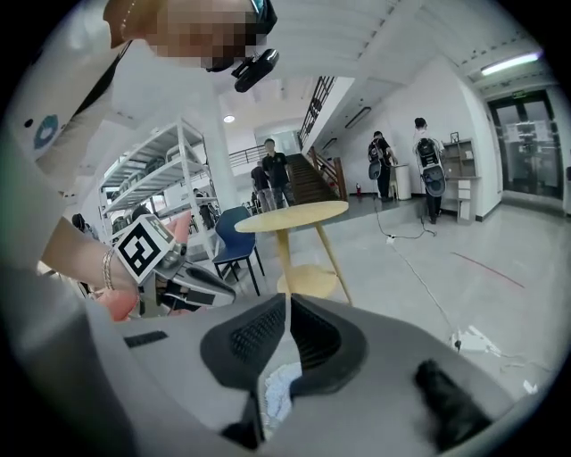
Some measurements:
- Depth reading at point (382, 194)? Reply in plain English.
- Point (382, 194) sits about 2.75 m away.
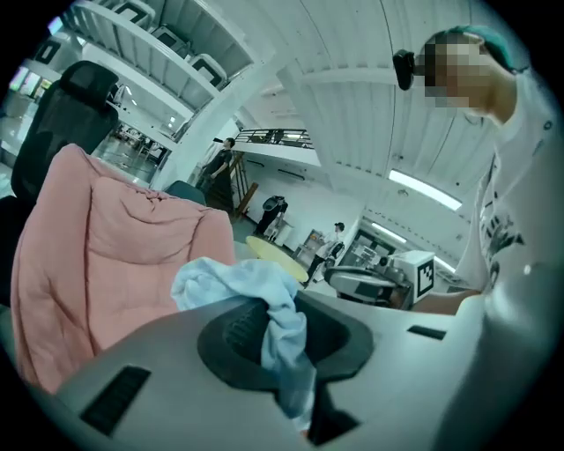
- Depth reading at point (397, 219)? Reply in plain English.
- Point (397, 219) sits about 3.34 m away.
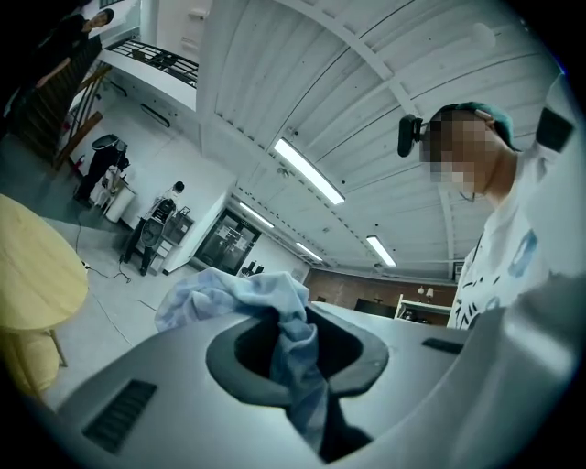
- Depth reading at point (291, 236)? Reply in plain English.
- Point (291, 236) sits about 4.83 m away.
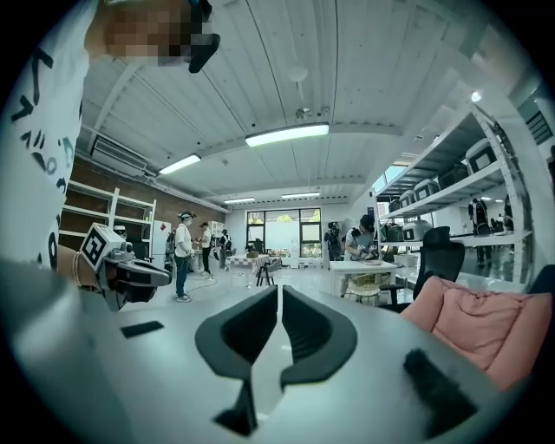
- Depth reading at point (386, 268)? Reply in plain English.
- Point (386, 268) sits about 1.29 m away.
